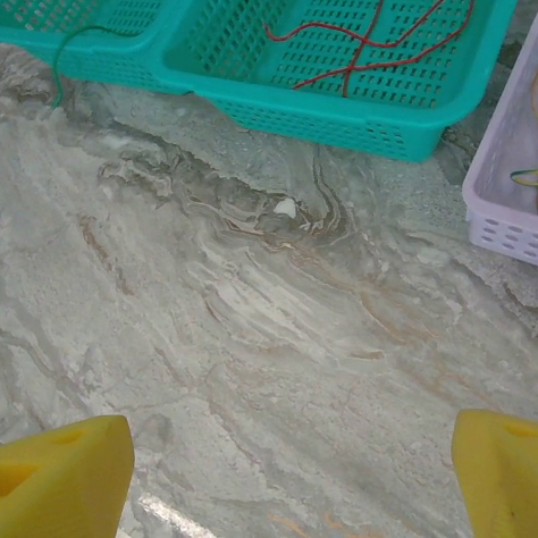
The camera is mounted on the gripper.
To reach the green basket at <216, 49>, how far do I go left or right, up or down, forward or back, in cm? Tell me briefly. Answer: You'd move 6.6 cm to the left, 8.0 cm up and 38.7 cm forward.
